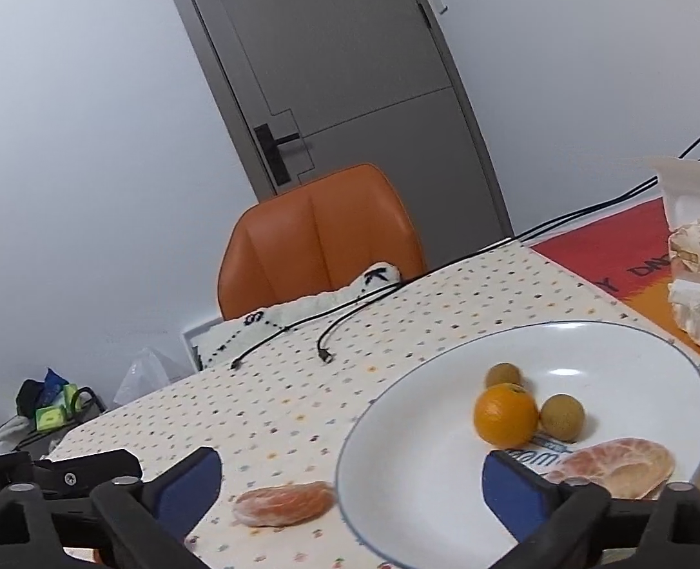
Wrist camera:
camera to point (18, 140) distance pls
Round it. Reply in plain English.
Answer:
Along the camera's viewing axis, point (18, 140) is 5 ft out.
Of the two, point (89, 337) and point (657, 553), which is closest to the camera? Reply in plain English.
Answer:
Measured from the camera, the closer of point (89, 337) and point (657, 553) is point (657, 553).
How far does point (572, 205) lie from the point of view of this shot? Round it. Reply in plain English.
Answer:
Along the camera's viewing axis, point (572, 205) is 4 ft out.
